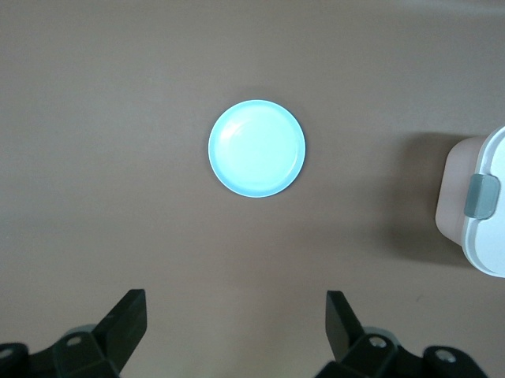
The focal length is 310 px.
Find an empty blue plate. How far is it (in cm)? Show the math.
Pixel: (256, 148)
Endpoints: (257, 100), (257, 198)
Size in the image = 198 - 100 = 98 px
Actual size ≈ 18.6 cm
Distance from the camera = focal length × actual size / size in the image = 310 × 18.6 / 98 = 58.8 cm
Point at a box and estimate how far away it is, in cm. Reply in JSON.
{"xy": [481, 205], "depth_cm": 43.9}
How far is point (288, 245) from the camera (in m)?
0.626
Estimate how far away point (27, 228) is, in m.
0.650
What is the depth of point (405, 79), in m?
0.571
